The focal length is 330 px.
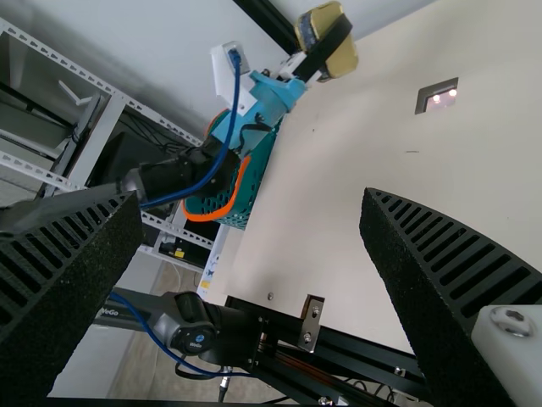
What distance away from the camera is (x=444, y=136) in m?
0.477

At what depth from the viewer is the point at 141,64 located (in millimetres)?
1195

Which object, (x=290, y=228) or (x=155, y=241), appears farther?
(x=155, y=241)

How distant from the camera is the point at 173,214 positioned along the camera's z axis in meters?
1.348

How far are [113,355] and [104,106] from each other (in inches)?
88.64

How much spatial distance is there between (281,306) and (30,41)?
114.7cm

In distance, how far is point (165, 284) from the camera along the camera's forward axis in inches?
106.58

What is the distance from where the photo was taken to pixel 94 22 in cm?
104.8

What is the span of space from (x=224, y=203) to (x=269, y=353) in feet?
1.673

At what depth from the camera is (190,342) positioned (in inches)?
20.01

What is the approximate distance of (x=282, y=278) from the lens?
0.607m

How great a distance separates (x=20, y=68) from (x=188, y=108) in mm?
602

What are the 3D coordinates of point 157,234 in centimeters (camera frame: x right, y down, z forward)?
(-49.4, 13.4, 143.2)

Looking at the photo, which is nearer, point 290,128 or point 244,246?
point 244,246

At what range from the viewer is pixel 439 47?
552 mm

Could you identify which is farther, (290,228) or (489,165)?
(290,228)

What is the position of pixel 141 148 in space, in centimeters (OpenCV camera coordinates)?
(-52.0, -21.8, 132.9)

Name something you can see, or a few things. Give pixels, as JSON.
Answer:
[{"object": "can", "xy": [340, 57]}]
